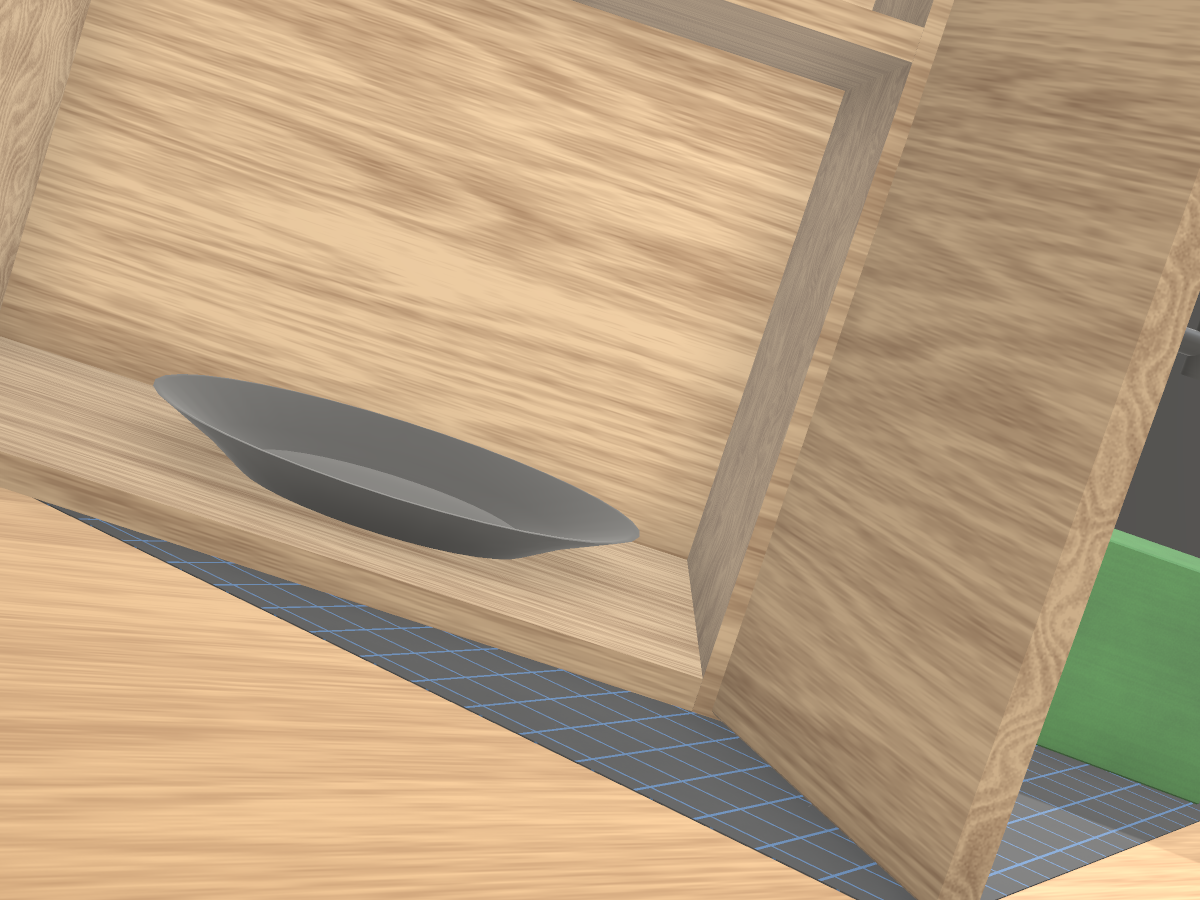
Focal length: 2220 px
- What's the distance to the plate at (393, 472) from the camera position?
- 102.3 cm.
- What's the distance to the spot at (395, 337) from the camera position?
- 107.0 cm.
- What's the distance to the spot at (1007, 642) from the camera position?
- 65.7 cm.
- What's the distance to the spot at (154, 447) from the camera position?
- 92.2 cm.
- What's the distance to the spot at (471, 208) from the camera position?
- 106.2 cm.
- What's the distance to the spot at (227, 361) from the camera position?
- 107.3 cm.
